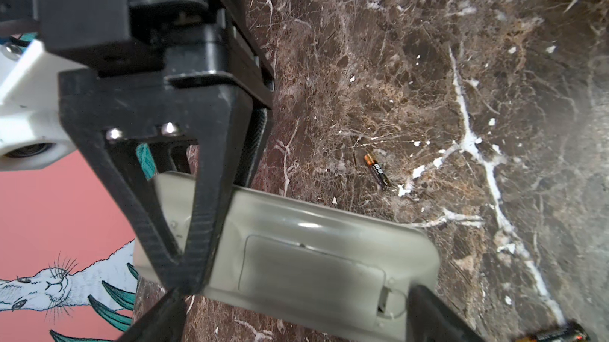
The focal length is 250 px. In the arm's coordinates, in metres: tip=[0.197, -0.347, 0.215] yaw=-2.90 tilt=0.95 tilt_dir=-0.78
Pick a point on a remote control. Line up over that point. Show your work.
Remote control: at (313, 246)
Spot straight below the gripper: (305, 297)
Offset right in the picture ≈ 0.006 m
Offset up in the picture ≈ 0.018 m
Picture right, in the arm's axes = (cos(yaw), sin(yaw)) = (cos(-2.90), sin(-2.90)) = (-0.971, -0.239)
Picture up, in the arm's axes = (-sin(yaw), cos(yaw)) = (0.239, -0.971)
Move = offset right · picture right + offset up · picture up = 0.006 · (-0.971, -0.239) + 0.018 · (0.239, -0.971) = (-0.002, -0.019) m
Goal = tip + move = (0.197, -0.347) + (-0.002, -0.019) = (0.195, -0.366) m
Length of the move = √((-0.002)² + (-0.019)²) = 0.019 m
Already lined up (within 0.02 m)? 0.019 < 0.02, so yes
